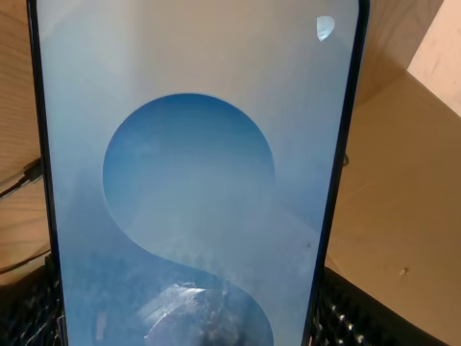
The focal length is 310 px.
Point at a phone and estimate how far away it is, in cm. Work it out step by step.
Position in the image: (196, 89)
Endpoints: (44, 173), (339, 173)
Apparent span = 339 - 44 = 295 px
Physical span: about 7.1 cm
Distance from the camera = focal length * physical span / apparent span = 310 * 7.1 / 295 = 7.5 cm
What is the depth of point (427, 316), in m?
0.664
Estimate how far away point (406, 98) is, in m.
0.731
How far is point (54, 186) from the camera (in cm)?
7.5
